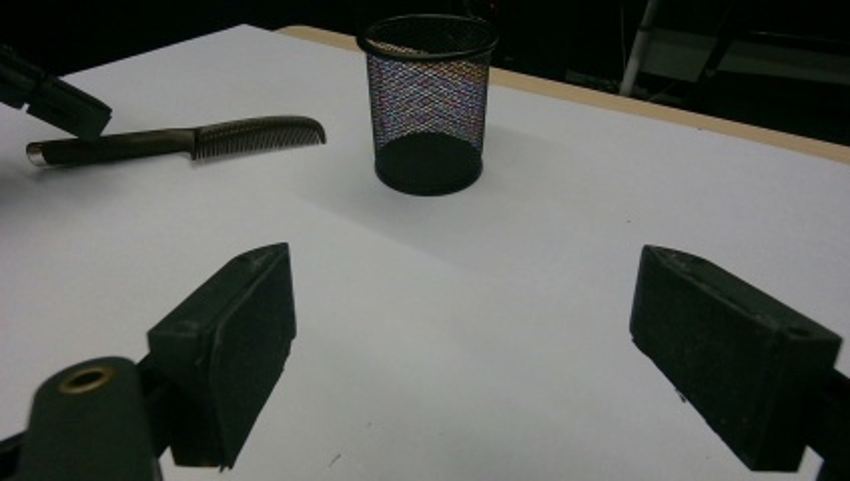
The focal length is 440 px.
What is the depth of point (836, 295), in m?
0.239
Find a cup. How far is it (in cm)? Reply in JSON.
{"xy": [432, 85], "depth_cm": 25.6}
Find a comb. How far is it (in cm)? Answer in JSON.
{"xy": [257, 135], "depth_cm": 36.1}
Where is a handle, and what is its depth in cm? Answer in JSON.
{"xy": [69, 153], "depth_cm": 32.9}
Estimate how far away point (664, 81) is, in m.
1.674
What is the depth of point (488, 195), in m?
0.310
